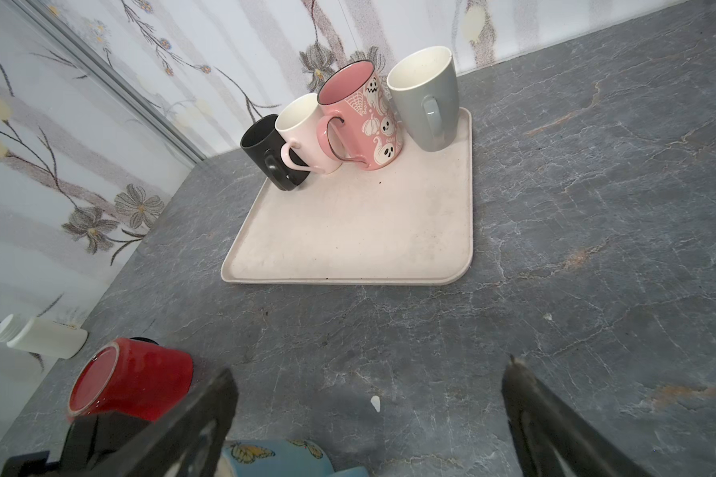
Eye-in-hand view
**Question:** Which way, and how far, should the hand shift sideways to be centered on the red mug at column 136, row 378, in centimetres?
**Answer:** Just about 25.6 cm left.

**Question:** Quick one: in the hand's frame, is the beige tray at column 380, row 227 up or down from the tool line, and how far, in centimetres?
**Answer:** You'd move 6.9 cm down.

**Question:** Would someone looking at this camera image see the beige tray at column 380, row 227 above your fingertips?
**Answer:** Yes.

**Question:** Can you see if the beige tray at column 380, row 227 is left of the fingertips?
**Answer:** No

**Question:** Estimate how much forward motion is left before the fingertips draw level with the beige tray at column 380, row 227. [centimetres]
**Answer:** Roughly 25.4 cm ahead of the tips.

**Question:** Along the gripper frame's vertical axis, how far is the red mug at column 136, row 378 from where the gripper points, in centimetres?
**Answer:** It's 18.7 cm down.

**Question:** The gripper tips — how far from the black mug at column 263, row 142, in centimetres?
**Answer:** That's about 40.8 cm.

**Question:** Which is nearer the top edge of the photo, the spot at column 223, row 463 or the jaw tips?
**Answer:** The jaw tips are nearer the top of the photo than the spot at column 223, row 463.

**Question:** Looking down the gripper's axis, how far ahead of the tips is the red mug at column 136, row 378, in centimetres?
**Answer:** About 13.9 cm, forward only.

